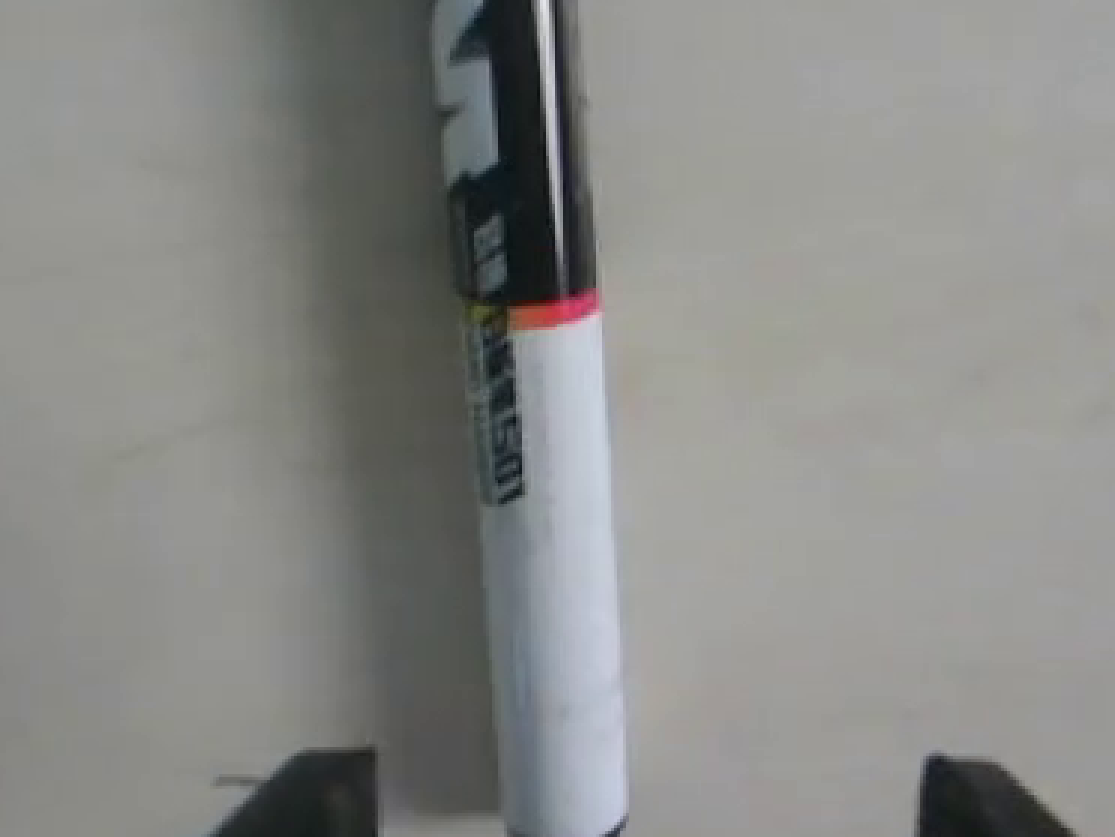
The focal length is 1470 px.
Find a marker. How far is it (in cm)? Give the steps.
Pixel: (553, 598)
Endpoints: (465, 349), (600, 341)
Size in the image = sqrt((600 - 465)^2 + (349 - 341)^2) = 135 px
Real size ≈ 1.4 cm
Distance = focal length * real size / size in the image = 1470 * 1.4 / 135 = 15.2 cm
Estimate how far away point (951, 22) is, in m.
0.155
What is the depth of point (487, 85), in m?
0.138
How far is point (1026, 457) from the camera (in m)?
0.174
